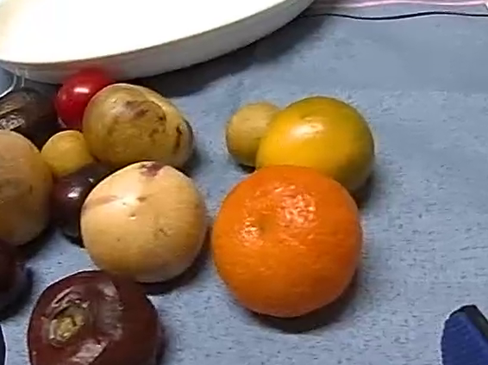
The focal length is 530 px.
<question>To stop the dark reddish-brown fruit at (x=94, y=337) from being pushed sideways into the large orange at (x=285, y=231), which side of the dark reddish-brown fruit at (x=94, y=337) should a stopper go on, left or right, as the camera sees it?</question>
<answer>Right.</answer>
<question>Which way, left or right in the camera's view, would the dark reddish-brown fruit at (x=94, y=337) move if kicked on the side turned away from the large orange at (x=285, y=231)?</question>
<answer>Right.</answer>
